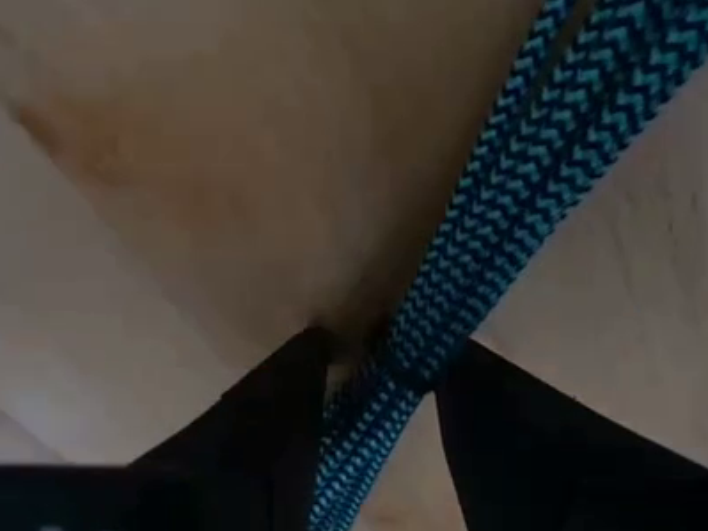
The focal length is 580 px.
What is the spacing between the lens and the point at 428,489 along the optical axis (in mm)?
132

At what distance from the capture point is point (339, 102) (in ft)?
0.27

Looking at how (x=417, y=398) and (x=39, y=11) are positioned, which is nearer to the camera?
(x=39, y=11)

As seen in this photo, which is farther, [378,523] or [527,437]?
[378,523]

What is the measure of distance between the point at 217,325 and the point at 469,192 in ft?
0.16

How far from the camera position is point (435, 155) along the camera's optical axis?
0.286ft

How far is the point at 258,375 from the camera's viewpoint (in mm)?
83

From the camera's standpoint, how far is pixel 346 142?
0.278 ft

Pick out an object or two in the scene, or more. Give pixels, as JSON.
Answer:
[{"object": "teal herringbone-braided cable", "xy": [510, 185]}]

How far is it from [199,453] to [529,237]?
55mm

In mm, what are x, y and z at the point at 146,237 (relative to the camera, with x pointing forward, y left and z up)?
(90, 33, 5)

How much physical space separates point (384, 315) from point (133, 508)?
7.2 centimetres

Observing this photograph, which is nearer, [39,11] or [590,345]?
[39,11]

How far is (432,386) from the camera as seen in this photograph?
100mm

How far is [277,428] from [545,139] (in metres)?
0.05

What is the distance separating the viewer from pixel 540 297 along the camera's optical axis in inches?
4.09

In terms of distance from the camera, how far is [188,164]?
8.4cm

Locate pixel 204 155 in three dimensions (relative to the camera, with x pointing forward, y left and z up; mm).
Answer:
(83, 22, 16)
